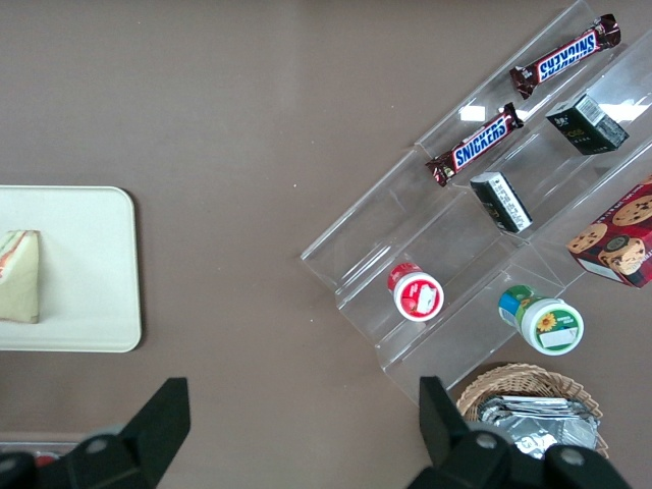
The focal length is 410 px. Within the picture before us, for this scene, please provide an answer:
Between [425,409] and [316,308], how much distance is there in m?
0.485

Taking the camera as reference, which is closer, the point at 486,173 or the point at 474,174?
the point at 486,173

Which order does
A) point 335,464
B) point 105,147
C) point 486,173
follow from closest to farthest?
point 486,173
point 105,147
point 335,464

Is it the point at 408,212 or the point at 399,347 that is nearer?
the point at 399,347

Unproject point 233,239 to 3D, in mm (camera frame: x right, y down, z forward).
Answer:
(-146, -2, 598)

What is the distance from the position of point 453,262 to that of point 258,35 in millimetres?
423

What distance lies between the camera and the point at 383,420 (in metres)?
0.633

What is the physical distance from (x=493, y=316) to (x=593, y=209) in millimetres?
192

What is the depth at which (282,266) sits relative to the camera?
0.602 m

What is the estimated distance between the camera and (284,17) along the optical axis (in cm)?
55.4

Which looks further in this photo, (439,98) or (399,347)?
(439,98)

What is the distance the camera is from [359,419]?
0.634m

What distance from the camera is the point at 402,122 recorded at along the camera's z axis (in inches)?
22.42

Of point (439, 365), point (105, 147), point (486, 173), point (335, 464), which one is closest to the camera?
point (486, 173)

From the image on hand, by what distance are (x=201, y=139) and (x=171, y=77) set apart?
92 mm

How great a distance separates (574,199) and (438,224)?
17.6cm

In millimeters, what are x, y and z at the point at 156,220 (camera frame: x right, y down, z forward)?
(-259, -31, 597)

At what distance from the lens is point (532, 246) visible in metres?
0.496

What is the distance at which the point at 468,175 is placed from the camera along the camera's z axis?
0.556 m

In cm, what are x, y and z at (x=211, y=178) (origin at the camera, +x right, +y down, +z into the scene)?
(-17.5, -9.1, 58.6)

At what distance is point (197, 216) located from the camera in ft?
1.952

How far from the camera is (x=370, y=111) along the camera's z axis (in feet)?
1.865

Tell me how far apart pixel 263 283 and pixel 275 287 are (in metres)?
0.019
